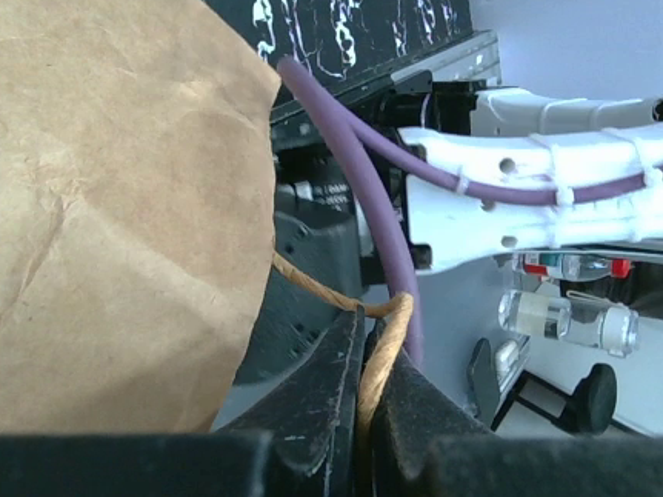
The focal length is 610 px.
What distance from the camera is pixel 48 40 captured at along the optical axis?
0.14 m

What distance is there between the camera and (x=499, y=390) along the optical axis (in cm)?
93.5

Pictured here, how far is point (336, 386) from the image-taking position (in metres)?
0.09

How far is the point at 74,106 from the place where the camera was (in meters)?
0.14

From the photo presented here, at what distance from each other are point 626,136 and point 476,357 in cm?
64.5

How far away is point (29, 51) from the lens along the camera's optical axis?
13.5cm

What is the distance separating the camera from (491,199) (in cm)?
25.6

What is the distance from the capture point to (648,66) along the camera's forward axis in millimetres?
714

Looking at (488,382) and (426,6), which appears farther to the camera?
(488,382)

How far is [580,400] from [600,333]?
1404 mm

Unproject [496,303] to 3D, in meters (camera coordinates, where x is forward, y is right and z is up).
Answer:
(0.929, 0.257, -0.086)

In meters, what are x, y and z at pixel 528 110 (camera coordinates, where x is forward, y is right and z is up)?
(0.470, 0.157, 0.111)

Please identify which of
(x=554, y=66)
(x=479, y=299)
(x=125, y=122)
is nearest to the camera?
(x=125, y=122)

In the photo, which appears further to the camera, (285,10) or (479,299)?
(479,299)

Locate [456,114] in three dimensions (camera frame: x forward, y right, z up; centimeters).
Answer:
(53.4, 11.2, 12.0)

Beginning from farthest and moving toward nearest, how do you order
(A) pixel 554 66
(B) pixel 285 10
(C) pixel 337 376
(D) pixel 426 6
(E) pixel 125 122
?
(A) pixel 554 66
(D) pixel 426 6
(B) pixel 285 10
(E) pixel 125 122
(C) pixel 337 376

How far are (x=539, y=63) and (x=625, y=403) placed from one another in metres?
2.10

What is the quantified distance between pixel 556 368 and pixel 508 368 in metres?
1.57

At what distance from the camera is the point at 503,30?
2.650 feet

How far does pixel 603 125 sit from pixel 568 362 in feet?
7.06

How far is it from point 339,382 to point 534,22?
798 millimetres

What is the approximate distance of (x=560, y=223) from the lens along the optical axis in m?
0.27
